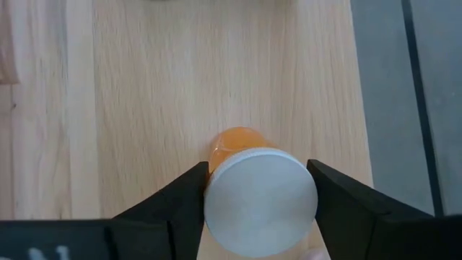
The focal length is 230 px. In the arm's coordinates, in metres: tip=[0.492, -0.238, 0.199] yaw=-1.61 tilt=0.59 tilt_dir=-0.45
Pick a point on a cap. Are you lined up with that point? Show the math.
Cap: pixel (260, 206)
Where the gripper would land: (256, 171)
Error right in the image: about -0.006 m
Error up in the image: about -0.012 m
Image right, in the arm's axes = (cos(yaw), sin(yaw)) = (cos(-1.61), sin(-1.61)) = (-0.039, -0.999)
Image up, in the arm's axes = (-sin(yaw), cos(yaw)) = (0.999, -0.039)
Move = error right * image right + error up * image up = -0.006 * (-0.039, -0.999) + (-0.012) * (0.999, -0.039) = (-0.012, 0.006) m
Target = tip + move = (0.492, -0.238) + (-0.012, 0.006) = (0.480, -0.232) m
Length of the move = sqrt((-0.012)^2 + 0.006^2) = 0.013 m
Lined up (within 0.02 m)? 0.013 < 0.02, so yes
